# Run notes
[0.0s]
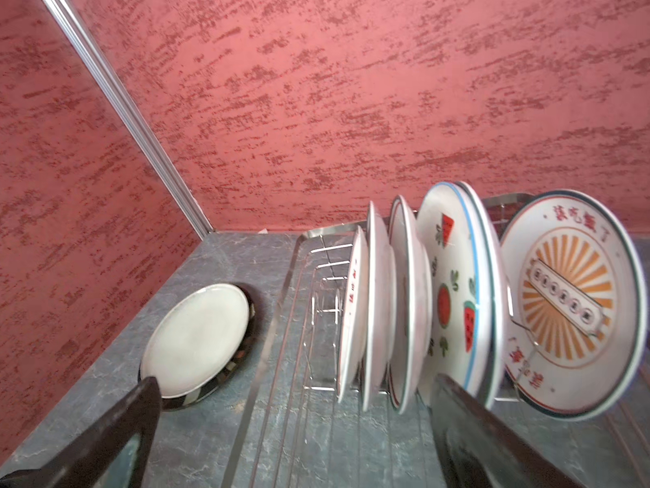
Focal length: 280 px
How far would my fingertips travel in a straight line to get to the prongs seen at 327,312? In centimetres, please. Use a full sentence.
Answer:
Right now, the prongs seen at 327,312 are 36.5 centimetres from the gripper tips.
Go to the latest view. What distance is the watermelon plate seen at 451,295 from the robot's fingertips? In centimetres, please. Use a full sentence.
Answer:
The distance from the fingertips to the watermelon plate seen at 451,295 is 22.2 centimetres.
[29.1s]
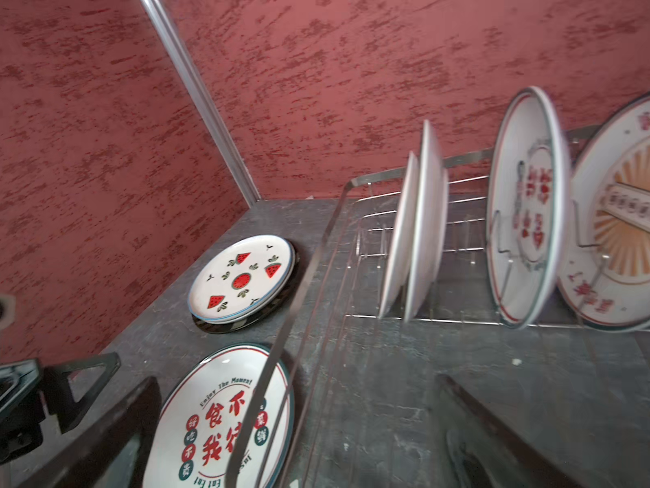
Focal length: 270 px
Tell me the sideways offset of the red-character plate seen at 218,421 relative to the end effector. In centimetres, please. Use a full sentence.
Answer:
Centering the tool tip on the red-character plate seen at 218,421 calls for a sideways translation of 8.6 centimetres to the left.
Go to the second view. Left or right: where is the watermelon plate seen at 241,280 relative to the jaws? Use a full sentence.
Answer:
Relative to the gripper, the watermelon plate seen at 241,280 is on the left.
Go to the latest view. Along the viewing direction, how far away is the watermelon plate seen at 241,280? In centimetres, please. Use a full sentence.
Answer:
Measured from the camera, the watermelon plate seen at 241,280 is 50.6 centimetres away.
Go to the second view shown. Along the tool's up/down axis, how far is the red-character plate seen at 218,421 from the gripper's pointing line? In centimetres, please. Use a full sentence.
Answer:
On the wrist cam picture, the red-character plate seen at 218,421 is away from where the fingers aim, vertically, by 25.0 centimetres down.
